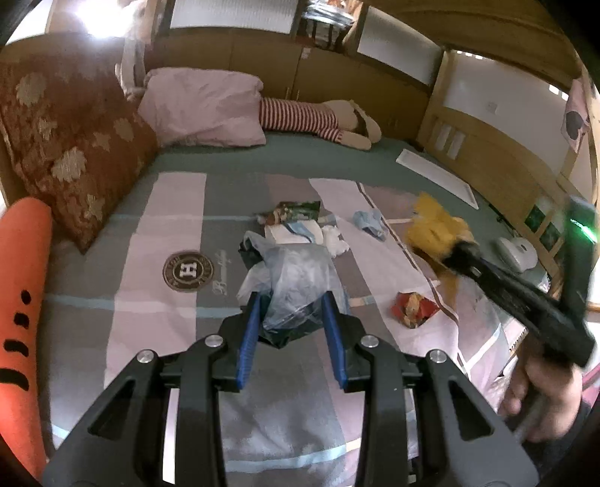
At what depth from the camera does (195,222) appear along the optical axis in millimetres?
409

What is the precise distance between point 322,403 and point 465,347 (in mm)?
295

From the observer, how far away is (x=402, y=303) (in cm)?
33.8

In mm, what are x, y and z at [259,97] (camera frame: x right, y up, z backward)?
(-131, 600, -823)

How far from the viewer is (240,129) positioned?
28.15 inches

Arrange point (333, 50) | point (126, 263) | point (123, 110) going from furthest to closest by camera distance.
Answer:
point (333, 50) > point (123, 110) > point (126, 263)

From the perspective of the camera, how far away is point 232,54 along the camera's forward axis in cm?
90.8

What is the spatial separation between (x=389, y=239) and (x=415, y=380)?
47.2cm

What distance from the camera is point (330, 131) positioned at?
0.97 m

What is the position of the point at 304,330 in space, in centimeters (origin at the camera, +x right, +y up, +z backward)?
(0.7, -5.0, -12.2)

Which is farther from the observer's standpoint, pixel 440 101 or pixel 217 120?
pixel 440 101

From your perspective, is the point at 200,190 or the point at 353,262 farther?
the point at 200,190

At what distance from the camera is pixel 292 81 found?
1.09 metres

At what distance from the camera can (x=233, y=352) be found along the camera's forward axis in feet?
0.24

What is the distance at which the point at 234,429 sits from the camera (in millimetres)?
182

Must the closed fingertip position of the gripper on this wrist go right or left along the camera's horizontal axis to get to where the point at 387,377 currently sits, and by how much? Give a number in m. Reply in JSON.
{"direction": "right", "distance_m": 0.031}

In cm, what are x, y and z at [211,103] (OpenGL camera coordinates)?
(-28.0, 48.8, -67.8)

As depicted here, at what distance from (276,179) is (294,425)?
21.20 inches

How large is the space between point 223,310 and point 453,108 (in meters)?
1.89

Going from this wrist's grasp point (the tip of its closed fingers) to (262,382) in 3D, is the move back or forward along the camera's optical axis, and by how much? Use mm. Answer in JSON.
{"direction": "forward", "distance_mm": 102}

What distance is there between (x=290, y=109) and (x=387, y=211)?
0.66 m

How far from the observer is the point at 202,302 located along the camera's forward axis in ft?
0.97

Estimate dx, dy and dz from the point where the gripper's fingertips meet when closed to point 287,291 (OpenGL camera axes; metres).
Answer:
(-0.002, 0.009, 0.015)

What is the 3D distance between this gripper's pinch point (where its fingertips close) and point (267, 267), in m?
0.02

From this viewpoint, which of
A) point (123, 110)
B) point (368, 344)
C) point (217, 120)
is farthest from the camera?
point (217, 120)

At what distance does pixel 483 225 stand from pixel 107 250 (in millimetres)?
1226

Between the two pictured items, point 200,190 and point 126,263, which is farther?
point 200,190
